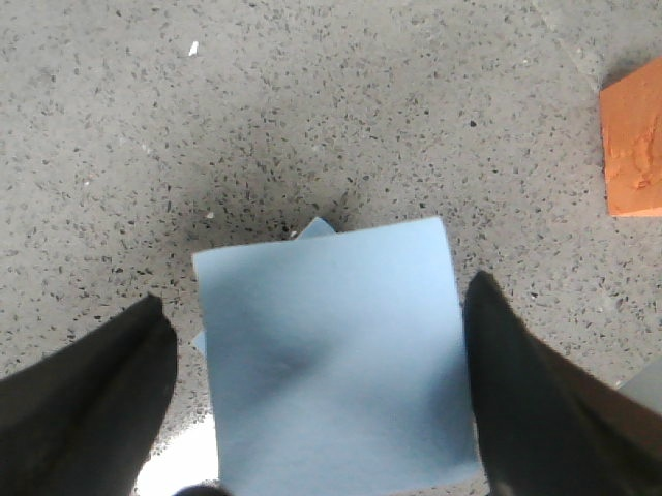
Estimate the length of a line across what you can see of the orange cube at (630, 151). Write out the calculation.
Real span ≈ 6.4 cm
Opposite edges: (630, 74), (630, 215)
Apparent span = 215 - 74 = 141 px
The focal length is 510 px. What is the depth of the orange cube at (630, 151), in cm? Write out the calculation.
Distance from the camera = focal length * real span / apparent span = 510 * 6.4 / 141 = 23.1 cm
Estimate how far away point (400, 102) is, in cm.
24.4
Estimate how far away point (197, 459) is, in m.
0.22
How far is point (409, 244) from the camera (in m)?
0.12
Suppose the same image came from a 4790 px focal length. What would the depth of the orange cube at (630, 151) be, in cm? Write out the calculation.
Distance from the camera = focal length * real span / apparent span = 4790 * 6.4 / 141 = 217.4 cm
